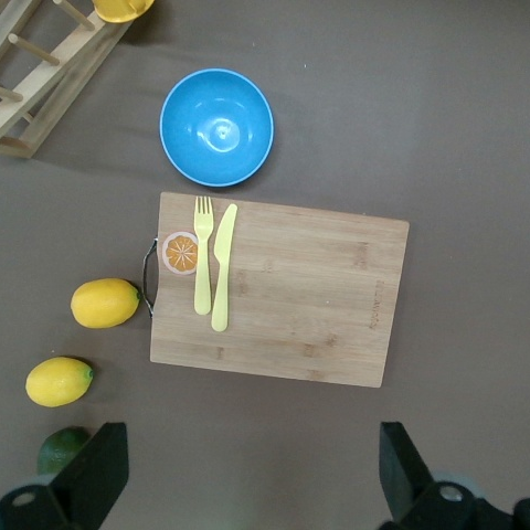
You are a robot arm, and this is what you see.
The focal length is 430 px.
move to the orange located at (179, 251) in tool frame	13 centimeters to the left / 5 centimeters up / 41 centimeters forward
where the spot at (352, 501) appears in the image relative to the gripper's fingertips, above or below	below
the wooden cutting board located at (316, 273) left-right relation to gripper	right
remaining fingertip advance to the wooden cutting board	42 centimeters
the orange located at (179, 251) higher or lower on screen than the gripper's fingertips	higher
